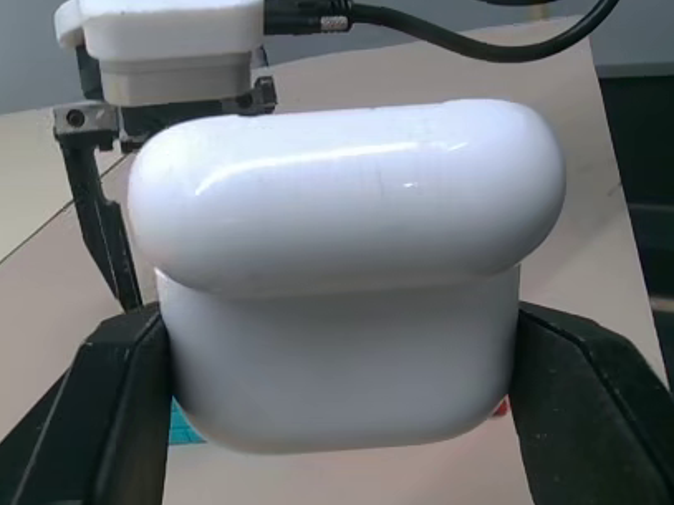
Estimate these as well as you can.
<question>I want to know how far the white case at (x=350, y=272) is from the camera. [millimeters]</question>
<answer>approximately 75 mm</answer>
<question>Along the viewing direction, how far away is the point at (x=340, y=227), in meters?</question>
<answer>approximately 0.072 m</answer>
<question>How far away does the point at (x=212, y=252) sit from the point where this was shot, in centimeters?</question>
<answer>approximately 7.2 cm</answer>
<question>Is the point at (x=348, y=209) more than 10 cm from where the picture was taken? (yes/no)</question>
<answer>no</answer>
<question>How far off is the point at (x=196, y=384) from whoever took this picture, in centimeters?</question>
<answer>approximately 8.6 cm</answer>
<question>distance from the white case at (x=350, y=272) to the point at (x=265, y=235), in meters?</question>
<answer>approximately 0.011 m</answer>
